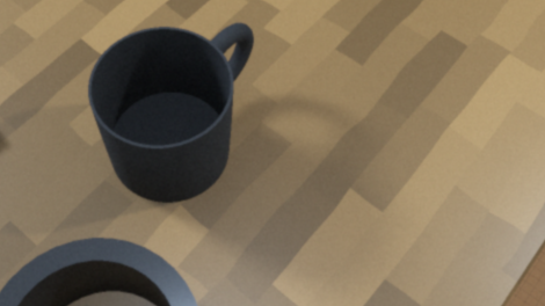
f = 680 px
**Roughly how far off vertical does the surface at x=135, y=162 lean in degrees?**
1

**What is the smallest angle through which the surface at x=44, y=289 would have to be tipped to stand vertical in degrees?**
0

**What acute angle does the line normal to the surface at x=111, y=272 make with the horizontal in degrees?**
0

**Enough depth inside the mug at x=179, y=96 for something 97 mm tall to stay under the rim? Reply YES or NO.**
NO.

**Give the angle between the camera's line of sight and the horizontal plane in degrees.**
62

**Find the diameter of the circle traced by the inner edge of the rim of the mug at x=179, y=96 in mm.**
69

